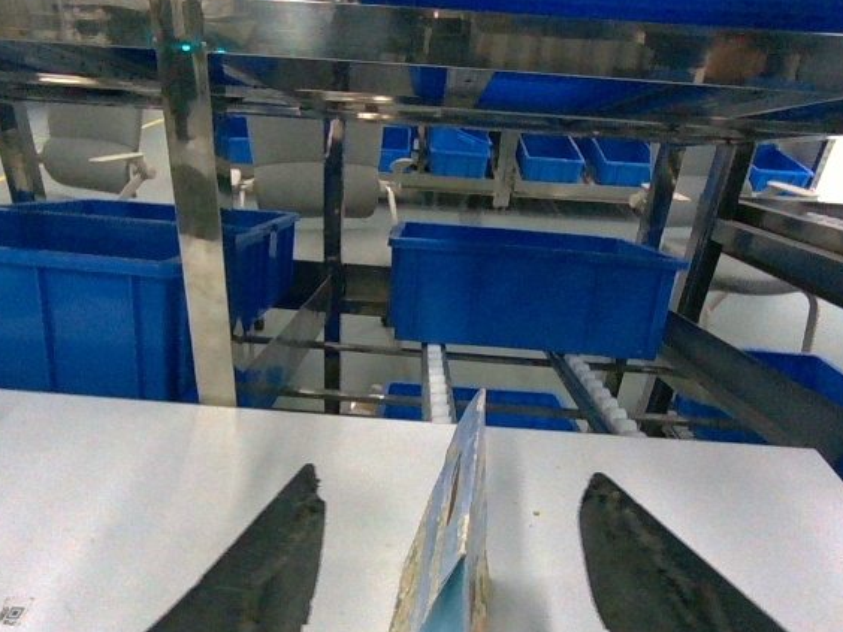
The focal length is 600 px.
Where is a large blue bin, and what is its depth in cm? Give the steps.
Position in the image: (470, 286)
Endpoints: (392, 280), (667, 301)
Size in pixels = √((667 − 392)² + (301 − 280)²) = 276 px
Actual size ≈ 44.6 cm
Depth = focal length × actual size ÷ size in pixels = 600 × 44.6 ÷ 276 = 97.0 cm
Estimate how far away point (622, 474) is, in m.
0.52
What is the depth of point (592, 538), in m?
0.09
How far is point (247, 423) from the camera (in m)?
0.55
